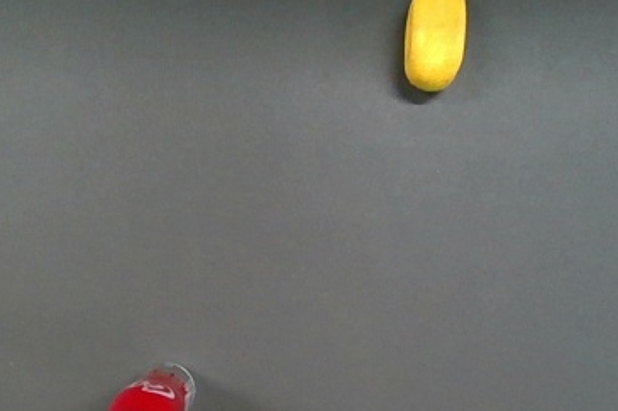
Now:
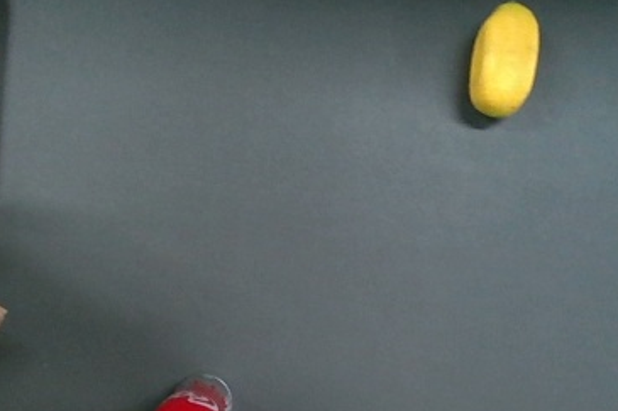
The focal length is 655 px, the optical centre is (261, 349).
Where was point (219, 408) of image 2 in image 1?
[176, 395]
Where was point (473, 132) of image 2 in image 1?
[411, 107]
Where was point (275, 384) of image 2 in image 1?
[234, 368]
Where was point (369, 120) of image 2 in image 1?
[308, 103]
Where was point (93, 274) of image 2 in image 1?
[50, 272]
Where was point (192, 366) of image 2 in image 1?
[152, 355]
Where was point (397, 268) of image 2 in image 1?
[345, 246]
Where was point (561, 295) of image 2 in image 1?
[509, 262]
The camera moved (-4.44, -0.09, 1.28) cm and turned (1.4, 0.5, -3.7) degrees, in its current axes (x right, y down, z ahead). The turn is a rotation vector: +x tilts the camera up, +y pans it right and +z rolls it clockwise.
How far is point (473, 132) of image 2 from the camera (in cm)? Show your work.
In image 1: (411, 107)
Lens distortion: small
Corrected for the turn = (411, 107) rotated by (-1.4, -0.5, 3.7) degrees = (418, 135)
Shift in x = 418 - 473 = -55 px
Pixels from centre = 418 - 261 = 157 px
Depth = (focal length × move right - pixels from centre × move ahead) / shift = (655 × (-4.44) - 157 × 1.28) / (-55) = (-2908.2 - 200.96) / (-55) = -3109.16 / (-55) = 56.5 cm
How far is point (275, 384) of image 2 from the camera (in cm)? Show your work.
In image 1: (234, 368)
Lens distortion: small
Corrected for the turn = (234, 368) rotated by (-1.4, -0.5, 3.7) degrees = (227, 382)
Shift in x = 227 - 275 = -48 px
Pixels from centre = 227 - 261 = -34 px
Depth = (focal length × move right - pixels from centre × move ahead) / shift = (655 × (-4.44) - (-34) × 1.28) / (-48) = (-2908.2 - (-43.52)) / (-48) = -2864.68 / (-48) = 59.7 cm
